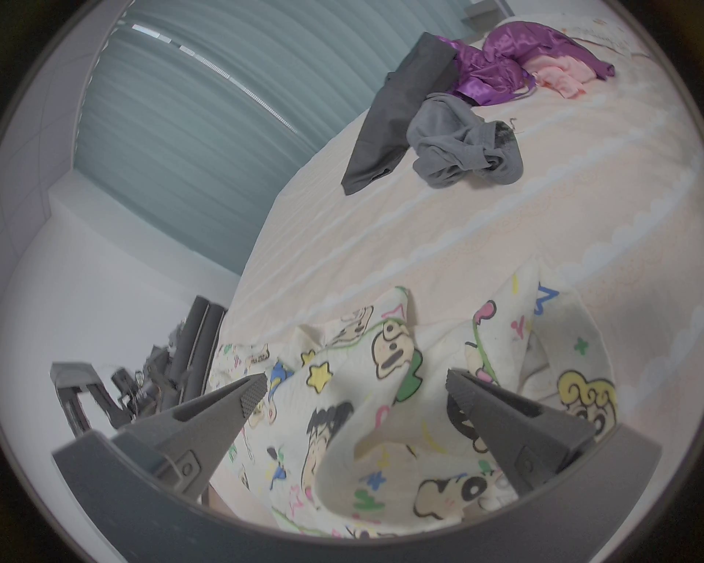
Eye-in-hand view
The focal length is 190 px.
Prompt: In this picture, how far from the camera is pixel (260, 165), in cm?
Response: 125.6

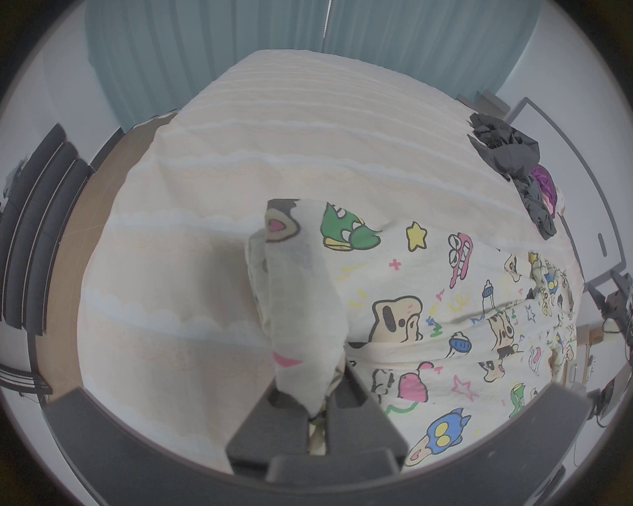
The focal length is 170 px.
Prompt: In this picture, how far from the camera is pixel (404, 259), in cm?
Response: 11.1

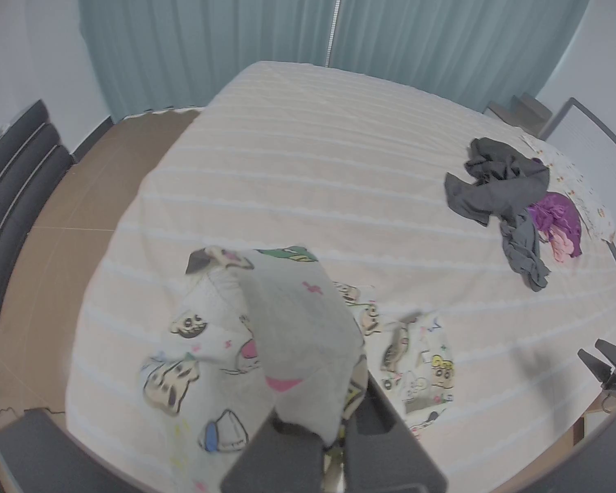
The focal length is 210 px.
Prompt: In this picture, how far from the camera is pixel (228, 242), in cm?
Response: 31.3

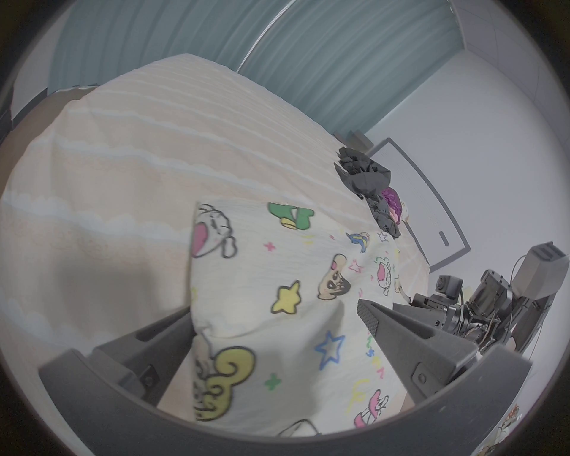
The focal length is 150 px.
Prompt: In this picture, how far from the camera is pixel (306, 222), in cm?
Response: 14.1

